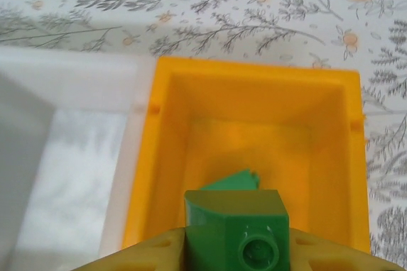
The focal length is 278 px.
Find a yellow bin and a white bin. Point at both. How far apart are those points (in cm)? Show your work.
Yellow bin: pixel (256, 73), depth ~ 16.3 cm
White bin: pixel (72, 73), depth ~ 17.6 cm
Offset across the image ~ 11.6 cm
Depth offset = 17.6 - 16.3 = 1.3 cm
Straight-line distance = sqrt(offset across the image**2 + depth offset**2) = sqrt(11.6**2 + 1.3**2) = 11.7 cm
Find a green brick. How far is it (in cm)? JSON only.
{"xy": [238, 247], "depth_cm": 6.6}
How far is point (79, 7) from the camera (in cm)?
27.5
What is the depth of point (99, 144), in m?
0.230
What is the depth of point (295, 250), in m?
0.073
